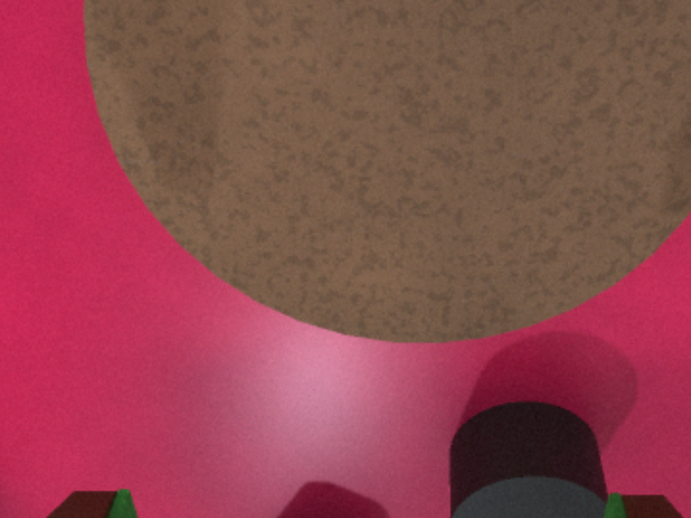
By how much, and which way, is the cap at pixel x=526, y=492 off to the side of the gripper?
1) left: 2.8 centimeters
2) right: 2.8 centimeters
2
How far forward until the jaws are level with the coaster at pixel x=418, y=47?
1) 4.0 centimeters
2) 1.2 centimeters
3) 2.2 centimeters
1
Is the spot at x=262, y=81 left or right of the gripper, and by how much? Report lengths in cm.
Left: 1.7 centimeters.
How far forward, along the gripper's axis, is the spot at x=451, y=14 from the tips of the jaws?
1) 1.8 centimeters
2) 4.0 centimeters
2
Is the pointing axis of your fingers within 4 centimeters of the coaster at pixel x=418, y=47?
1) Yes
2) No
2
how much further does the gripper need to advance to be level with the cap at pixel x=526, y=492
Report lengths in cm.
2.2 centimeters.
